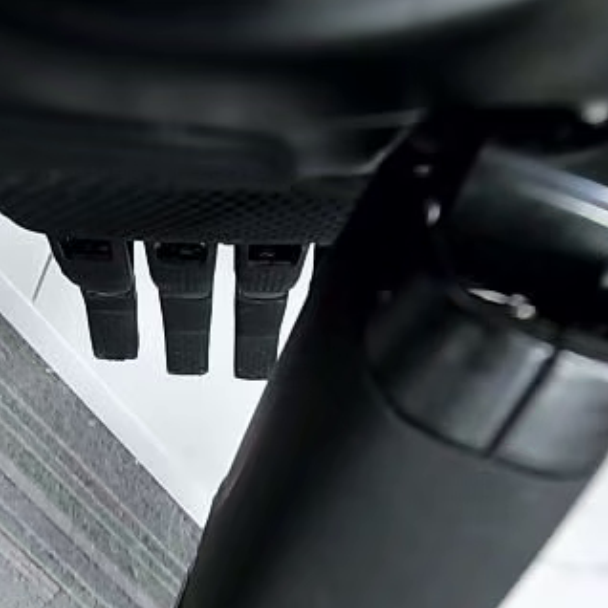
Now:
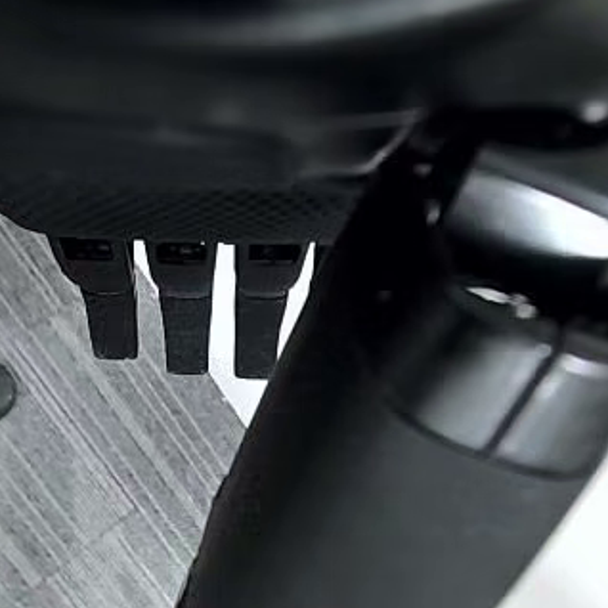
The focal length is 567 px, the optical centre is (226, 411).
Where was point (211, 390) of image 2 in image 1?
[123, 456]
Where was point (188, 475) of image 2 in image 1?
[111, 544]
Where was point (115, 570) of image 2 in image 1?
out of view
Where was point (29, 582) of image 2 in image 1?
out of view
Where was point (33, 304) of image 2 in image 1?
out of view
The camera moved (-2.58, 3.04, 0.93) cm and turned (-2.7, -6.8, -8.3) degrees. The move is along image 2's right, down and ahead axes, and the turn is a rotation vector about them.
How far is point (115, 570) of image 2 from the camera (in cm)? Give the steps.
Same point in image 1: out of view, so can't triangulate
Estimated depth ≈ 58.6 cm
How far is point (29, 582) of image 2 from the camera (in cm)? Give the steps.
Same point in image 1: out of view, so can't triangulate
Estimated depth ≈ 55.9 cm
